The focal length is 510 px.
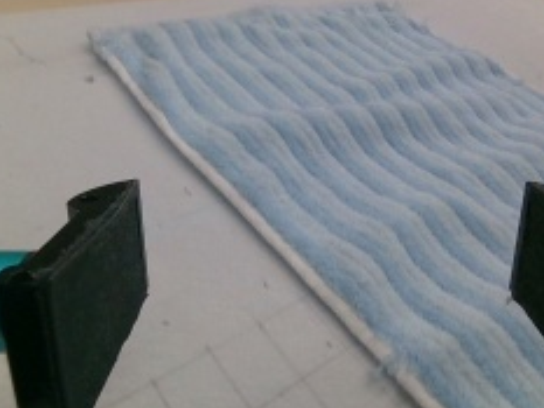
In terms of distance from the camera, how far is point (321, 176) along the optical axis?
24.2 cm

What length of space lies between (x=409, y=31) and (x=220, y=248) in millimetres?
289

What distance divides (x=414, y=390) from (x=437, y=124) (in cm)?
17.9

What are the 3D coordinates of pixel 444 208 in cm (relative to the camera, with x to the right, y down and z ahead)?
(8.1, 0.2, 23.5)

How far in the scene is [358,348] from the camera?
0.569 ft

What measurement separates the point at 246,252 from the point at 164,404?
0.066 metres

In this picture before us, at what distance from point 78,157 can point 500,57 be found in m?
0.341

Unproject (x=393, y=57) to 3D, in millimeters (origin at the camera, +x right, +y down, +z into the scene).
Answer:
(88, -107, 364)

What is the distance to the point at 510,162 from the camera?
0.909 feet

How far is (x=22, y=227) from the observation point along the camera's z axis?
188 mm

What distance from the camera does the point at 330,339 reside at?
6.86 inches

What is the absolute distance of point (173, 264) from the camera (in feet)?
0.616

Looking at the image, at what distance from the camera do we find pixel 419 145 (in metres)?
0.279

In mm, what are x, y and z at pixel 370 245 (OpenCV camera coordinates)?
(41, 17, 211)

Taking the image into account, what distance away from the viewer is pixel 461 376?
17.1 cm

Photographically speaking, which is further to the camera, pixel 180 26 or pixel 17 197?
pixel 180 26

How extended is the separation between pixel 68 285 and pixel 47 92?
21.4 cm

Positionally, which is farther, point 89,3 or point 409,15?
point 409,15

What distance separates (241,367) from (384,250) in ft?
0.263

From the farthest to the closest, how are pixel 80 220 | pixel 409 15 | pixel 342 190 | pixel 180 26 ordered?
pixel 409 15 > pixel 180 26 > pixel 342 190 > pixel 80 220

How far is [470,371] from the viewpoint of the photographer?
0.569 feet

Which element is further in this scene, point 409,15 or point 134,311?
point 409,15

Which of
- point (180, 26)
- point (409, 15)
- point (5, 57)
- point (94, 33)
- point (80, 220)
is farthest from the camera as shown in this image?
point (409, 15)
